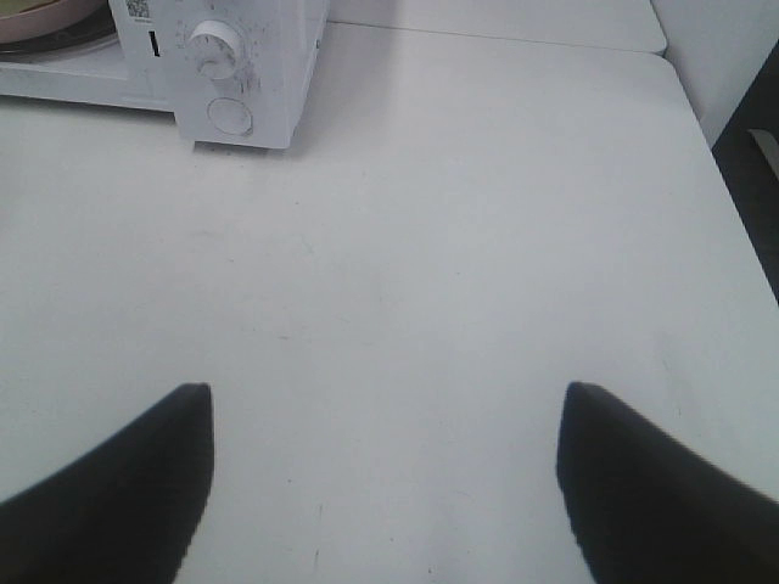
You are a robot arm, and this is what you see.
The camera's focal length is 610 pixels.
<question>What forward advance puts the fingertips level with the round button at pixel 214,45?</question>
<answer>14.0 in</answer>
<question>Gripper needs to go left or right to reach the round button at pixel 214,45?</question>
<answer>Left</answer>
